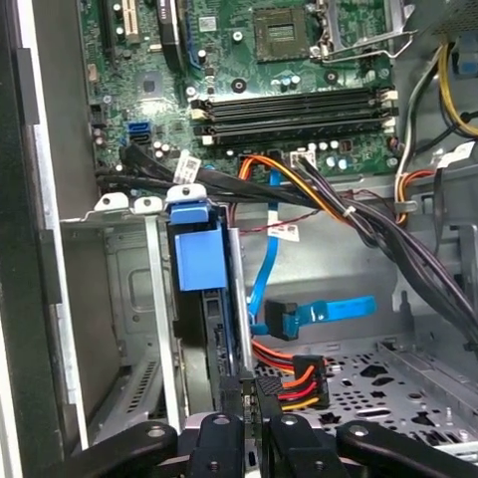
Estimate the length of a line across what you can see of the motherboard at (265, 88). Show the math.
True size ≈ 24.0 cm
Edge pixels: (89, 88), (393, 88)
Size in pixels = 393 − 89 = 304 px
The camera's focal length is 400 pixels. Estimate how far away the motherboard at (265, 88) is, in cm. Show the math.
Distance = focal length × true size / size in pixels = 400 × 24.0 / 304 = 31.6 cm
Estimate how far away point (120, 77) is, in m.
0.309
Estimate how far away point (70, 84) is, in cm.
26.6
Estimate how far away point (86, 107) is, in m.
0.298
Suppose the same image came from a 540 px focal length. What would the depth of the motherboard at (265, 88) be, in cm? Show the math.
Distance = focal length × true size / size in pixels = 540 × 24.0 / 304 = 42.6 cm
